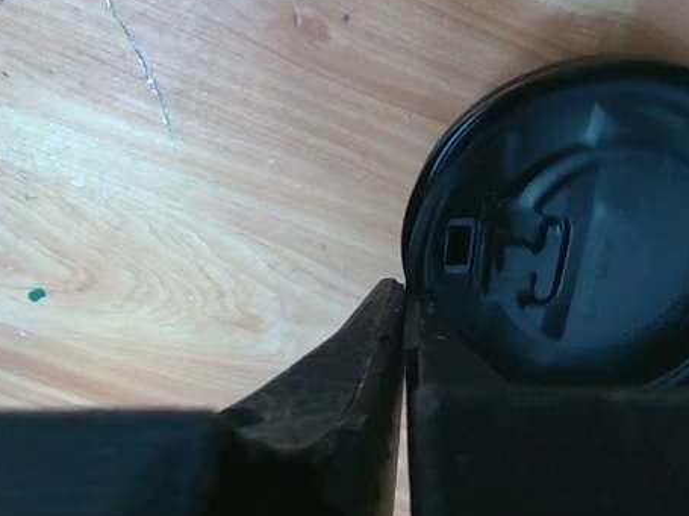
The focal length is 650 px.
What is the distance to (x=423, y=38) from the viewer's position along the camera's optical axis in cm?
14.9

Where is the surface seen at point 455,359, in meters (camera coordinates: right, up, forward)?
(0.017, -0.015, 0.097)

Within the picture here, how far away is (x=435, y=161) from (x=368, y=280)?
0.05 metres

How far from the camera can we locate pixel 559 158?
0.14m

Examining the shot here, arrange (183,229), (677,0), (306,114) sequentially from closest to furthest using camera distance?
1. (677,0)
2. (306,114)
3. (183,229)

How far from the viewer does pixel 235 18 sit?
0.15 meters

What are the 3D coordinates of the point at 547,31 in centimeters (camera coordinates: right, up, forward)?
(4.7, 5.3, 14.3)

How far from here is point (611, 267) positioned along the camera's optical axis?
0.510 feet

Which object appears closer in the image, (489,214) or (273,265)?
(489,214)

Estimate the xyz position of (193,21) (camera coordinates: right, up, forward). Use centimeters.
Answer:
(-3.5, 5.6, 15.5)

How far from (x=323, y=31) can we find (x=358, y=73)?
13mm

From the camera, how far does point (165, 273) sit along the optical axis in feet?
0.64

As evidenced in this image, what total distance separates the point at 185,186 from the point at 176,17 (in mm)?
44

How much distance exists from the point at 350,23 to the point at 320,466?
0.12 meters

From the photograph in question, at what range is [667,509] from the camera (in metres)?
0.03

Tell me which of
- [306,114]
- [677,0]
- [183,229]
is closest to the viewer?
[677,0]

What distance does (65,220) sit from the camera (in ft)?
0.62

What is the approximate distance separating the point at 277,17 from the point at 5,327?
0.432ft

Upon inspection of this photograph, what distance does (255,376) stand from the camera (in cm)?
21.2

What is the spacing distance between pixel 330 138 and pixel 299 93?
0.01 m

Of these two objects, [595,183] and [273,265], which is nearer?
[595,183]

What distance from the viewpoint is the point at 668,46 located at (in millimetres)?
141

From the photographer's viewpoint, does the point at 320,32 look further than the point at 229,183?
No
